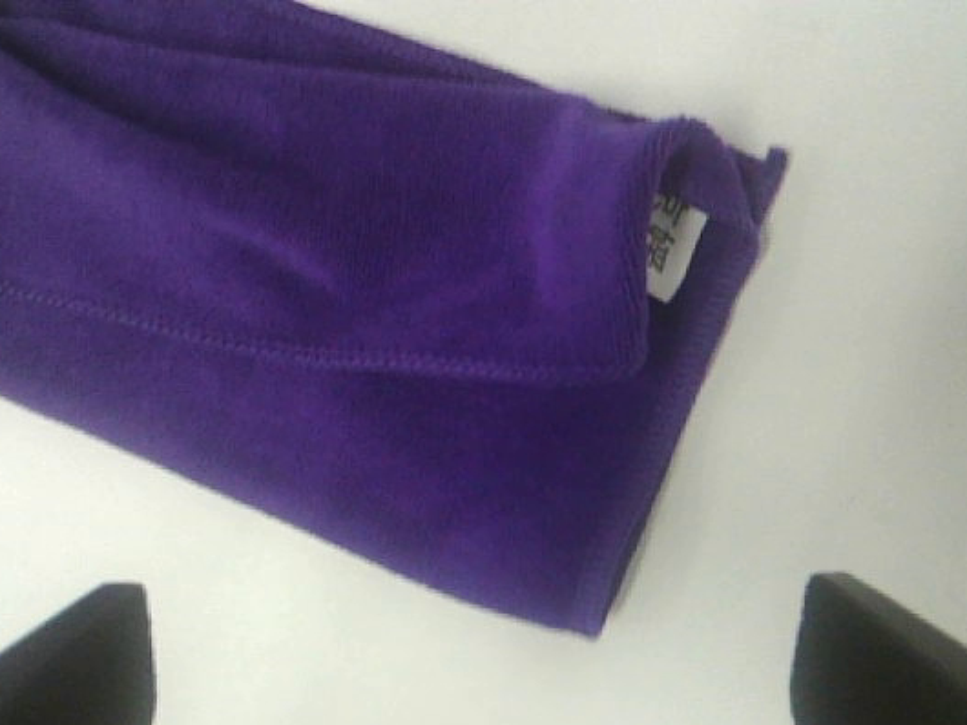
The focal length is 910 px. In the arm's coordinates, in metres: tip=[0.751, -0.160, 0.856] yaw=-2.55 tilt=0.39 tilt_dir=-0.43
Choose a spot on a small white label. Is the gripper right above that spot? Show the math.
Small white label: at (674, 247)
Going straight down, the gripper lands at: (549, 517)
Gap right in the picture ≈ 0.029 m
Gap up in the picture ≈ 0.066 m
Picture right, in the arm's axes = (cos(yaw), sin(yaw)) = (cos(-2.55), sin(-2.55)) = (-0.830, -0.558)
Picture up, in the arm's axes = (-sin(yaw), cos(yaw)) = (0.558, -0.830)
Move = gap right * picture right + gap up * picture up = 0.029 * (-0.830, -0.558) + 0.066 * (0.558, -0.830) = (0.013, -0.071) m
New position = tip + move = (0.751, -0.160) + (0.013, -0.071) = (0.764, -0.231) m
Distance to move = sqrt(0.013^2 + (-0.071)^2) = 0.072 m
Lined up (within 0.02 m)? 0.072 >= 0.02, so no
